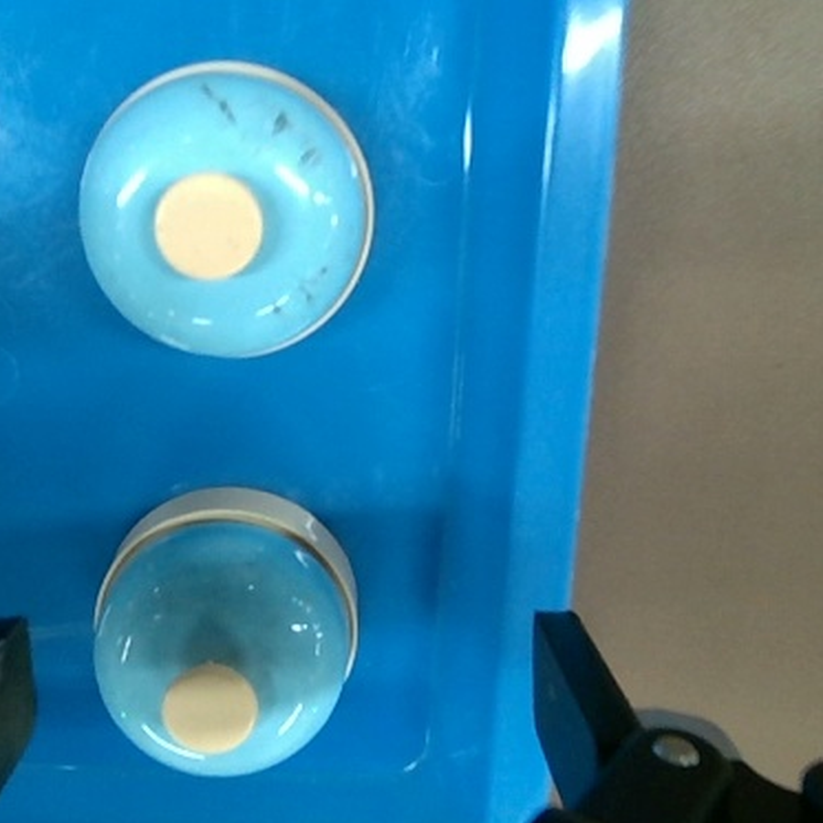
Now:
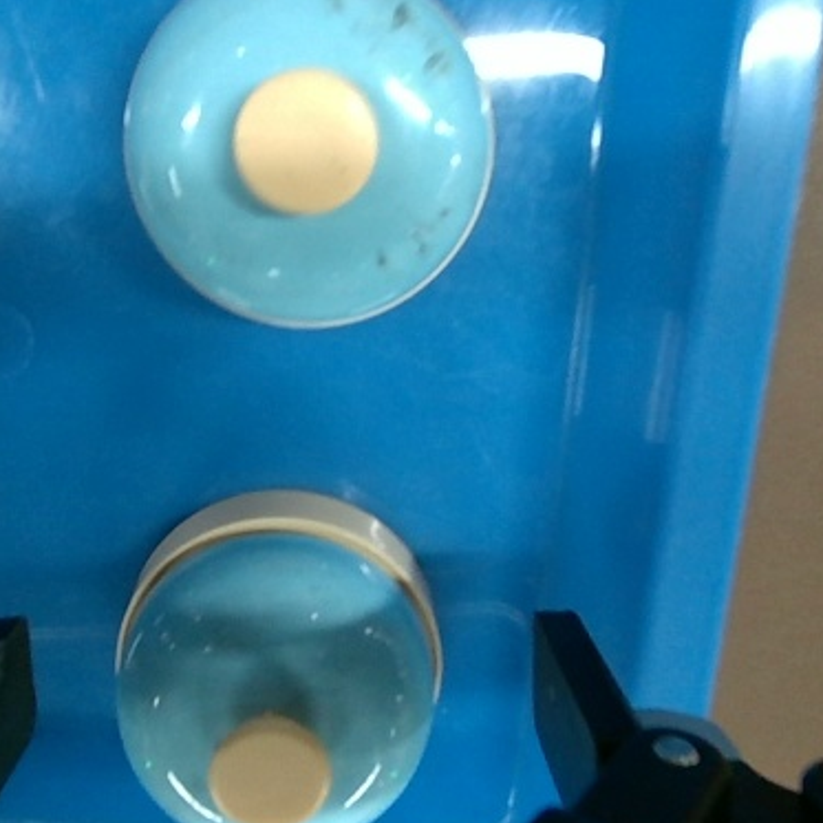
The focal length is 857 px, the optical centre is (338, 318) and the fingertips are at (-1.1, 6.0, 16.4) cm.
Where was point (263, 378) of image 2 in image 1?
[208, 393]
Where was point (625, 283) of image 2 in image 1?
[487, 296]
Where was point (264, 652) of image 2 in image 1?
[205, 615]
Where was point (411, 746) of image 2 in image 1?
[329, 687]
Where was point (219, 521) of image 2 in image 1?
[172, 514]
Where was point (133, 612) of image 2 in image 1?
[107, 587]
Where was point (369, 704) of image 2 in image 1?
[290, 654]
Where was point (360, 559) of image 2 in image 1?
[283, 540]
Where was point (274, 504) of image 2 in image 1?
[215, 498]
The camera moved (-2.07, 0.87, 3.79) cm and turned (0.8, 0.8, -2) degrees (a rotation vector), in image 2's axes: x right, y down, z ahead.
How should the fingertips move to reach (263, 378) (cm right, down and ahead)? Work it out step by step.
Same point in image 1: (208, 393)
Lens distortion: small
Corrected for the turn = (208, 393) rotated by (-0.8, -0.8, 2) degrees = (193, 400)
Parallax in x = 193 - 263 = -70 px
Pixels from centre = 193 - 338 = -145 px
Depth = (focal length * move right - pixels from centre * move ahead) / parallax = (857 * (-2.07) - (-145) * 3.79) / (-70) = (-1773.99 - (-549.55)) / (-70) = -1224.44 / (-70) = 17.5 cm
Right of the camera = (x - centre x) * depth / focal length = (263 - 338) * 17.5 / 857 = -1.5 cm
Down from the camera = (y - centre y) * depth / focal length = (378 - 318) * 17.5 / 857 = 1.2 cm
From the fingertips = (right, down, depth) - fingertips = (-1.5, 1.2, 17.5) - (-1.1, 6.0, 16.4) = (-0.4, -4.8, 1.1) cm
Between the fingers? no
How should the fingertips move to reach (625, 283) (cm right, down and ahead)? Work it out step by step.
Same point in image 1: (487, 296)
Lens distortion: small
Corrected for the turn = (487, 296) rotated by (-0.8, -0.8, 2) degrees = (475, 313)
Parallax in x = 475 - 625 = -150 px
Pixels from centre = 475 - 338 = 137 px
Depth = (focal length * move right - pixels from centre * move ahead) / parallax = (857 * (-2.07) - 137 * 3.79) / (-150) = (-1773.99 - 519.23) / (-150) = -2293.22 / (-150) = 15.3 cm
Right of the camera = (x - centre x) * depth / focal length = (625 - 338) * 15.3 / 857 = 5.1 cm
Down from the camera = (y - centre y) * depth / focal length = (283 - 318) * 15.3 / 857 = -0.6 cm
From the fingertips = (right, down, depth) - fingertips = (5.1, -0.6, 15.3) - (-1.1, 6.0, 16.4) = (6.2, -6.6, -1.1) cm
Between the fingers? no
